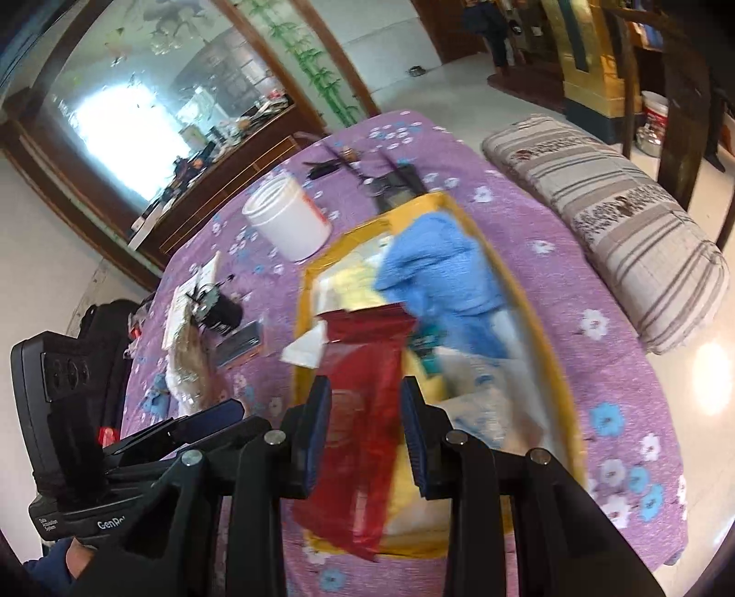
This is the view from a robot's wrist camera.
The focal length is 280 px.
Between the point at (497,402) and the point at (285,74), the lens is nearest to the point at (497,402).
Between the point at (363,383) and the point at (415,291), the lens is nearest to the point at (363,383).
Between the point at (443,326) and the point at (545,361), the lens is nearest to the point at (545,361).
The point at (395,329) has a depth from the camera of 181 mm.
